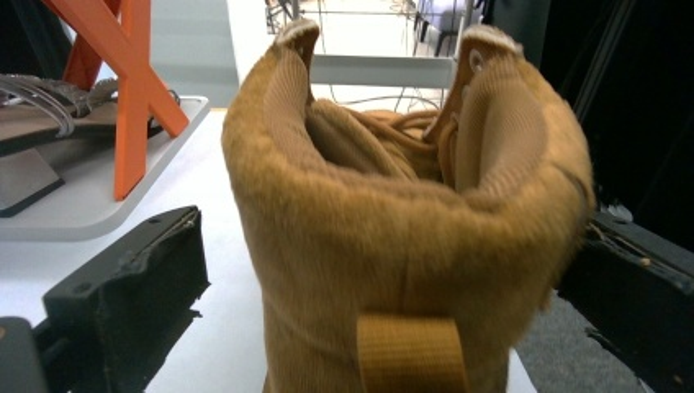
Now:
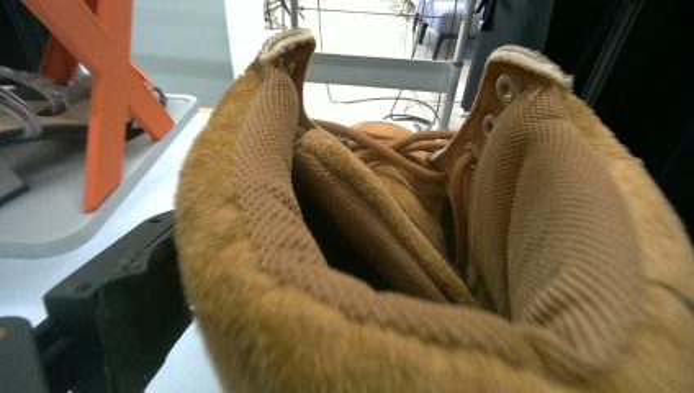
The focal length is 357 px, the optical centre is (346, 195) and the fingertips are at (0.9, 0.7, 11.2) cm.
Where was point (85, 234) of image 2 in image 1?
[117, 220]
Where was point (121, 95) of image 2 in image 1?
[144, 95]
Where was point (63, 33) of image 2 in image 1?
[94, 39]
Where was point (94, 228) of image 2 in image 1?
[124, 214]
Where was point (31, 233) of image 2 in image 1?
[69, 219]
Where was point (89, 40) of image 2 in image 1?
[115, 44]
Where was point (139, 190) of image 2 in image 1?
[161, 182]
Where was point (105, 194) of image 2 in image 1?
[132, 184]
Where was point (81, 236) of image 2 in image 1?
[113, 221]
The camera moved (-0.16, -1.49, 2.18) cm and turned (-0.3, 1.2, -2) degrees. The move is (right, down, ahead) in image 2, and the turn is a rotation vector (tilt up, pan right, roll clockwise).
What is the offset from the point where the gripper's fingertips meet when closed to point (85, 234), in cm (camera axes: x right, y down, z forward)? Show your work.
Same point in image 1: (117, 220)
Lens distortion: small
With the camera's turn undone = (117, 220) rotated by (0.3, -1.2, 2) degrees = (106, 210)
Shift in y = 210 − 234 = -24 px
Pixels from centre = 210 − 195 = 15 px
Depth = (focal length × move down − pixels from centre × move ahead) / shift = (357 × (-1.49) − 15 × 2.18) / (-24) = (-531.93 − 32.7) / (-24) = -564.63 / (-24) = 23.5 cm
Right of the camera = (x − centre x) × depth / focal length = (85 − 346) × 23.5 / 357 = -17.2 cm
Down from the camera = (y − centre y) × depth / focal length = (234 − 195) × 23.5 / 357 = 2.6 cm
From the fingertips = (right, down, depth) − fingertips = (-17.2, 2.6, 23.5) − (0.9, 0.7, 11.2) = (-18.1, 1.9, 12.3) cm
Between the fingers? no
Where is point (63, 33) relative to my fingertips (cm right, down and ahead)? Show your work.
Same point in image 1: (94, 39)
Lens distortion: small
With the camera's turn undone = (94, 39) rotated by (0.3, -1.2, 2) degrees = (88, 25)
Shift in x = 88 − 63 = 25 px
Pixels from centre = 88 − 346 = -258 px
Depth = (focal length × move right − pixels from centre × move ahead) / shift = (357 × (-0.16) − (-258) × 2.18) / 25 = (-57.12 − (-562.44)) / 25 = 505.32 / 25 = 20.2 cm
Right of the camera ≈ -16.2 cm
Down from the camera ≈ -9.3 cm
From the fingertips = (right, down, depth) − fingertips = (-16.2, -9.3, 20.2) − (0.9, 0.7, 11.2) = (-17.1, -10.0, 9.0) cm
Between the fingers? no
